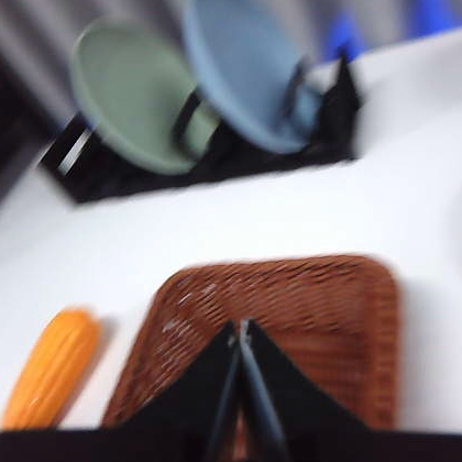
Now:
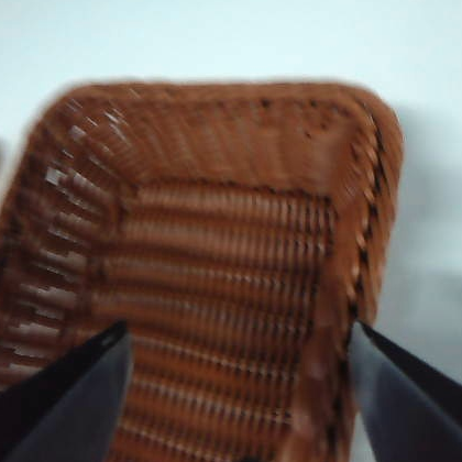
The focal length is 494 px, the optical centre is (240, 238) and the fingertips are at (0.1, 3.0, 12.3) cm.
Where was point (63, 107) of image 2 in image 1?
[178, 280]
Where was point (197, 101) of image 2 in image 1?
[266, 271]
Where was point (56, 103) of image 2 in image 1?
[174, 278]
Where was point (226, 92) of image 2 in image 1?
[285, 264]
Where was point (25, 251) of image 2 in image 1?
[148, 378]
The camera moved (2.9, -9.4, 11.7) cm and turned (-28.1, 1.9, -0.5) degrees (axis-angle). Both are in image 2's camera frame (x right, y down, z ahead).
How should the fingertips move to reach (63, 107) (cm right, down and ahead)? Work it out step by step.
Same point in image 1: (178, 280)
Lens distortion: small
Without the rotation = (178, 280) rotated by (28.1, -1.9, 0.5) degrees = (156, 25)
Disparity in x = 156 - 63 = 93 px
Pixels from centre = 156 - 240 = -84 px
Depth = (focal length * move right - pixels from centre * move ahead) / disparity = (494 * 2.9 - (-84) * 11.7) / 93 = (1432.6 - (-982.8)) / 93 = 2415.4 / 93 = 26.0 cm
Right of the camera = (x - centre x) * depth / focal length = (63 - 240) * 26.0 / 494 = -9.3 cm
Down from the camera = (y - centre y) * depth / focal length = (107 - 238) * 26.0 / 494 = -6.9 cm
Offset = (right, down, depth) - fingertips = (-9.3, -6.9, 26.0) - (0.1, 3.0, 12.3) = (-9.4, -9.9, 13.7) cm
Is that point where the fingertips would close? no
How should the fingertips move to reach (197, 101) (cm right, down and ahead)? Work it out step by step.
Same point in image 1: (266, 271)
Lens distortion: small
Without the rotation = (266, 271) rotated by (28.1, -1.9, 0.5) degrees = (252, 15)
Disparity in y = 15 - 101 = -86 px
Pixels from centre = 15 - 238 = -223 px
Depth = (focal length * move down - pixels from centre * move ahead) / disparity = (494 * (-9.4) - (-223) * 11.7) / (-86) = (-4643.6 - (-2609.1)) / (-86) = -2034.5 / (-86) = 23.7 cm
Right of the camera = (x - centre x) * depth / focal length = (197 - 240) * 23.7 / 494 = -2.1 cm
Down from the camera = (y - centre y) * depth / focal length = (101 - 238) * 23.7 / 494 = -6.6 cm
Offset = (right, down, depth) - fingertips = (-2.1, -6.6, 23.7) - (0.1, 3.0, 12.3) = (-2.2, -9.6, 11.4) cm
Is that point where the fingertips would close? no
